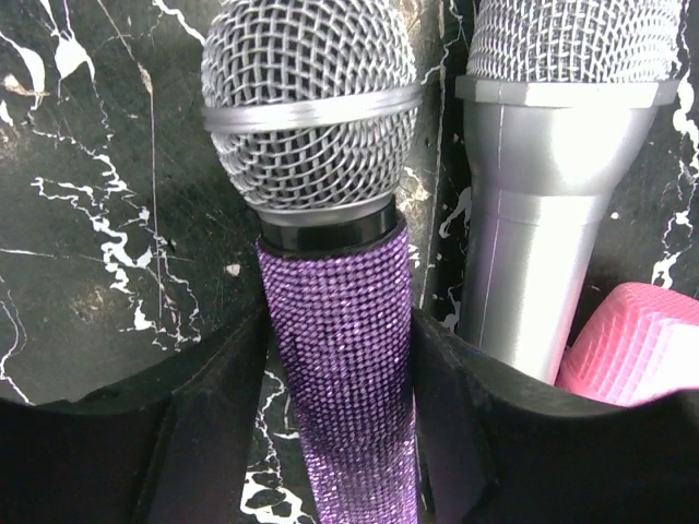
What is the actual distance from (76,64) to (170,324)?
3.25 inches

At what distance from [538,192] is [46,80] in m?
0.133

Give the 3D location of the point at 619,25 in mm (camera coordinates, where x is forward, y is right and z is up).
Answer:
(85, 56, 48)

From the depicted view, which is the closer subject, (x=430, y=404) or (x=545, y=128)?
(x=430, y=404)

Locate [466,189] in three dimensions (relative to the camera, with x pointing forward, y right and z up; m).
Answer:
(0.142, 0.042, 0.025)

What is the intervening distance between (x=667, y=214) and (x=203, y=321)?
173mm

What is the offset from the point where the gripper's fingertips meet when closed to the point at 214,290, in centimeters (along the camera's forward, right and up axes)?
(-0.5, -4.1, 1.0)

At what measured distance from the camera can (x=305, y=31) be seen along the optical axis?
7.8cm

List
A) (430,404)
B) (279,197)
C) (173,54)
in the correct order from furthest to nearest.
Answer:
(173,54) → (279,197) → (430,404)

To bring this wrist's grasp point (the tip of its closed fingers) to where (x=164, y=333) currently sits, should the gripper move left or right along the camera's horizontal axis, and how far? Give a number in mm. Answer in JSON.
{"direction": "left", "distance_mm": 60}

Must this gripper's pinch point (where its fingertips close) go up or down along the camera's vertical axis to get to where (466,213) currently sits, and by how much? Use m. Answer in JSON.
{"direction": "up", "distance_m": 0.036}

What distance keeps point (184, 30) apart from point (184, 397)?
0.097 meters

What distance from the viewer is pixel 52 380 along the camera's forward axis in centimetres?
15.0

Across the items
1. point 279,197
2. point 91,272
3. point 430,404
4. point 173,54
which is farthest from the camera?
point 91,272

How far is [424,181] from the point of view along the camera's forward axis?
139 mm

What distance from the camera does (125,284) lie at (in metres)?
0.140

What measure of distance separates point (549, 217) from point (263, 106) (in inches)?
2.96

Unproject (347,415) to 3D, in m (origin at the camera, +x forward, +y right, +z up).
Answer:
(0.117, 0.002, -0.041)

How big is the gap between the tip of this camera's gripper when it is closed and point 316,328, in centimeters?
4.2

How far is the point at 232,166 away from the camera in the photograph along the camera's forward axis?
0.093 metres

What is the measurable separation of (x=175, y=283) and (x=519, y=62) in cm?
11.7

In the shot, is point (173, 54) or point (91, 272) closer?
point (173, 54)

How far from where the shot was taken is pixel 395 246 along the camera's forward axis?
105 millimetres

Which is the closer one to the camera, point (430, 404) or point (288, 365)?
point (430, 404)

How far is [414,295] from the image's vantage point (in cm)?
15.5

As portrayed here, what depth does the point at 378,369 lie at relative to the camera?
0.113 meters

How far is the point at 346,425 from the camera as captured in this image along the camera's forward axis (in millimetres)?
119
